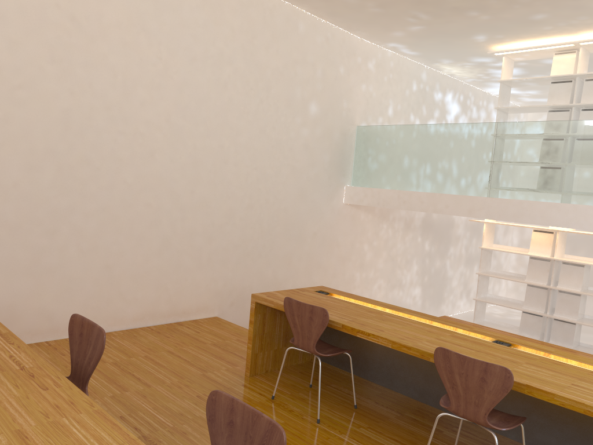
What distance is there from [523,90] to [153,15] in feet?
21.1

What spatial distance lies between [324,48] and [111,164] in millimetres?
2929

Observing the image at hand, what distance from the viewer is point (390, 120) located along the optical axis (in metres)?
7.02

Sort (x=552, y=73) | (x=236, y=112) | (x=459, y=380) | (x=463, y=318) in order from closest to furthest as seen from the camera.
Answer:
(x=459, y=380)
(x=236, y=112)
(x=552, y=73)
(x=463, y=318)

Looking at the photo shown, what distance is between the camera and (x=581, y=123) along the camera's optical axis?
4676mm

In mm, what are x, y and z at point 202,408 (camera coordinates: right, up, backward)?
(-573, -1142, -3149)

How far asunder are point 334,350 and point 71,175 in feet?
8.20

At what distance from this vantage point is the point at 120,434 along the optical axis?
5.16 ft

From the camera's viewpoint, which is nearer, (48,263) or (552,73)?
(48,263)

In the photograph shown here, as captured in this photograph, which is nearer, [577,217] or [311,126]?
[577,217]

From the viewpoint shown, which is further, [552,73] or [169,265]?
[552,73]

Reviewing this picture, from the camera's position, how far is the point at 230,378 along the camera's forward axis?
145 inches

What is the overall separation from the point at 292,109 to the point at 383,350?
301 cm

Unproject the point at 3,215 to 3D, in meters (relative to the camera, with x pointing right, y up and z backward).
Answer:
(-2.16, 0.05, -3.80)

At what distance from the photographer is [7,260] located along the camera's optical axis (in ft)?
12.6

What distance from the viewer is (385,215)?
719cm

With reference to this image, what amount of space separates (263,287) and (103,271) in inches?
73.3

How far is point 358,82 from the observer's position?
6.45 m

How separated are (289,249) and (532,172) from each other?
2668 millimetres

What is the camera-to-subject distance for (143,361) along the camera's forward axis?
3857 millimetres

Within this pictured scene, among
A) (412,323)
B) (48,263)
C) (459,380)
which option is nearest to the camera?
(459,380)

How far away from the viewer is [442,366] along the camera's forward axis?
2478mm

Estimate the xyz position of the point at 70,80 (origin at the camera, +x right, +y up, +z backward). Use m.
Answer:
(-1.77, 1.11, -4.02)
